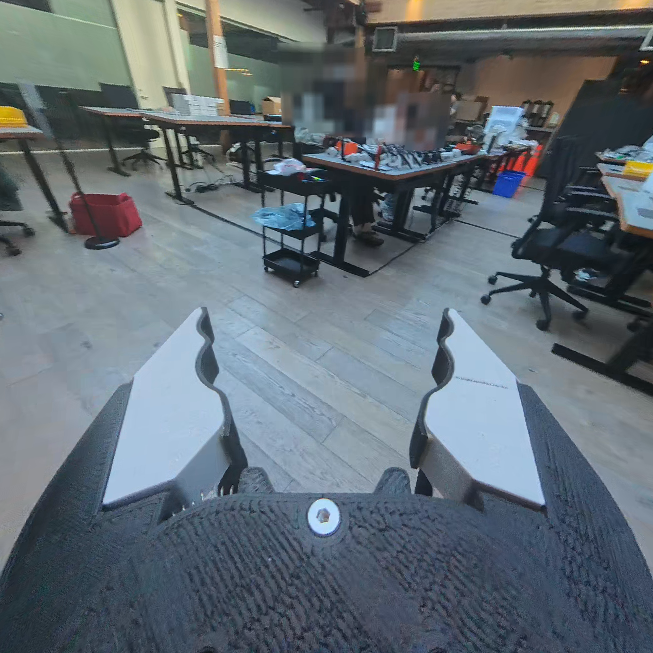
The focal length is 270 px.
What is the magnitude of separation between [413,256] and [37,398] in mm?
2700

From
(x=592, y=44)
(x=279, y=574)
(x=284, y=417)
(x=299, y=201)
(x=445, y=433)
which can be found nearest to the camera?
(x=279, y=574)

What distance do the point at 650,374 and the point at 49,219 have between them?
479.8 cm

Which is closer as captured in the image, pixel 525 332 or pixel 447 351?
pixel 447 351

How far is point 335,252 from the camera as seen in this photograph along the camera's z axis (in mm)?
2280

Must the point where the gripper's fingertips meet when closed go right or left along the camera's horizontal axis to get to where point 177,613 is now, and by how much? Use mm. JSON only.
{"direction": "left", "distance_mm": 21}

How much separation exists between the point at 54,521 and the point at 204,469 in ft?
0.089

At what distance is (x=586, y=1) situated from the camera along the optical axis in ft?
14.980

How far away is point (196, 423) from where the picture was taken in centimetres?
7.2

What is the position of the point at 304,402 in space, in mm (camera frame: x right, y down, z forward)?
(-101, 343, 1237)

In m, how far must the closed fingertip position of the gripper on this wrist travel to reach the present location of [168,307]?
1.828

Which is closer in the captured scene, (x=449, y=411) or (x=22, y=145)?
(x=449, y=411)

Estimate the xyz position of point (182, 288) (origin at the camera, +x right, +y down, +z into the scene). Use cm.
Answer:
(-98.6, -26.3, 188.0)

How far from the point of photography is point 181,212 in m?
3.098

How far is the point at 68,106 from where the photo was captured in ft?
15.930

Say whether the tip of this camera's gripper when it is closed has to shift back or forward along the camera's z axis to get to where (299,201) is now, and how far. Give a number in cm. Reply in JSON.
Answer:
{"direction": "forward", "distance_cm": 362.5}

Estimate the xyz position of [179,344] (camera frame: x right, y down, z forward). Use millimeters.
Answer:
(-54, 7, 101)

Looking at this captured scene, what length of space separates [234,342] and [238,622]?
155.1cm

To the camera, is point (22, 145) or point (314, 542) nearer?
point (314, 542)

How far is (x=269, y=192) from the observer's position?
4018 millimetres

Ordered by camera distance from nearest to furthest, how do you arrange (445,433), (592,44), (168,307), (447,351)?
(445,433) < (447,351) < (168,307) < (592,44)

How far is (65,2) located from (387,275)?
7036 mm

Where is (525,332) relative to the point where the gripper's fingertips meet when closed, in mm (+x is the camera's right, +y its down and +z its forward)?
(1308, 55, 1649)

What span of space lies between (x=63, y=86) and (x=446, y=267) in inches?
278.29

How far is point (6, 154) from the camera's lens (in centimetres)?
443.0

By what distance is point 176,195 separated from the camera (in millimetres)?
3379

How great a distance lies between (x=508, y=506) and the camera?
0.055m
